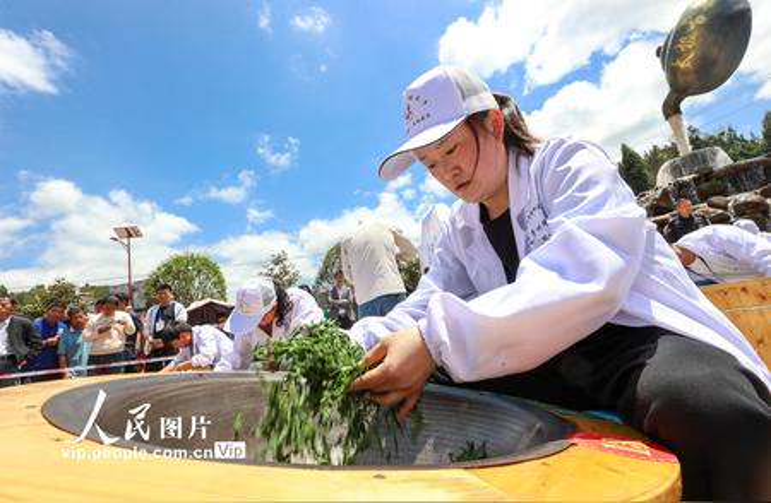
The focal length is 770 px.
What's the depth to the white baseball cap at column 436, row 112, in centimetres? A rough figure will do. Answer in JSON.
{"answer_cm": 133}
